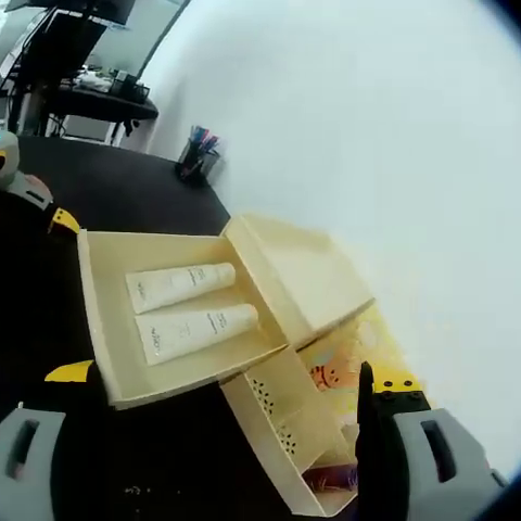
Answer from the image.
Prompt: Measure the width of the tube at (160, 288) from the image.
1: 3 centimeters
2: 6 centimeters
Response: 1

